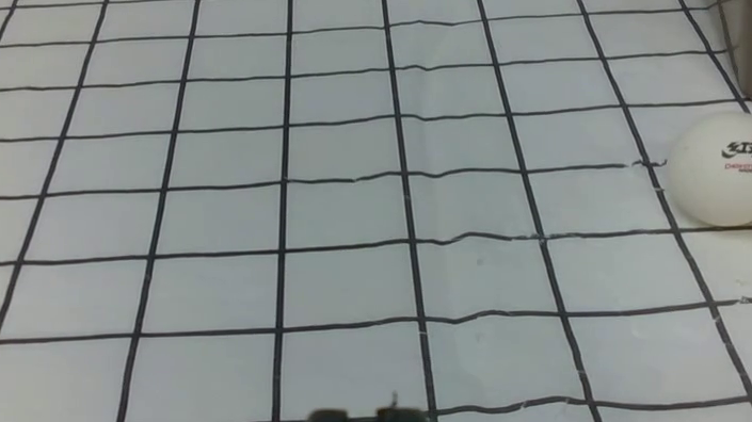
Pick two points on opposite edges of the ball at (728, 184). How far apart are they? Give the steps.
Actual size ≈ 3.9 cm
Edge pixels: (728, 112), (728, 225)
Apparent size = 225 − 112 = 113 px
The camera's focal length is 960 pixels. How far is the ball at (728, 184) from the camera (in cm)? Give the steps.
Distance = focal length × actual size / apparent size = 960 × 3.9 / 113 = 33.1 cm
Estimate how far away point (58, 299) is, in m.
0.327
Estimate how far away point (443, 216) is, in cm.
35.3
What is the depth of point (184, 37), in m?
0.458
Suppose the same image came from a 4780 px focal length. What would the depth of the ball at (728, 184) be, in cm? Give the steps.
Distance = focal length × actual size / apparent size = 4780 × 3.9 / 113 = 165.0 cm
